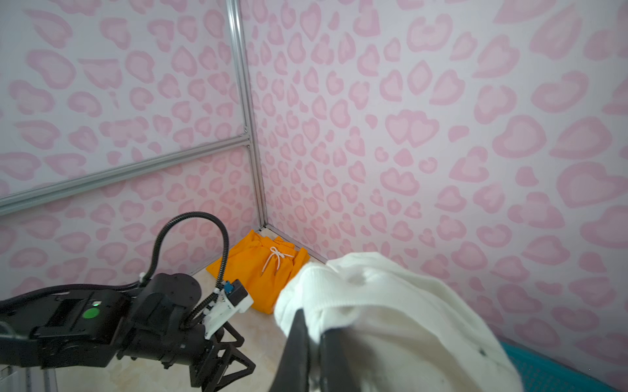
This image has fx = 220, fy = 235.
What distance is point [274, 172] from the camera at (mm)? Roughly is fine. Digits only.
901
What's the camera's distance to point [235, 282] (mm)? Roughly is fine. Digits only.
409
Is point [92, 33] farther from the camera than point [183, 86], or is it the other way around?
point [183, 86]
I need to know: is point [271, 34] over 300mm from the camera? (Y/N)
Y.
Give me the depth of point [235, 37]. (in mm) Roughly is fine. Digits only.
726
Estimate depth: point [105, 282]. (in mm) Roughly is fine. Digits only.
673
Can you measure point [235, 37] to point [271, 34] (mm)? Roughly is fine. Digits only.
142
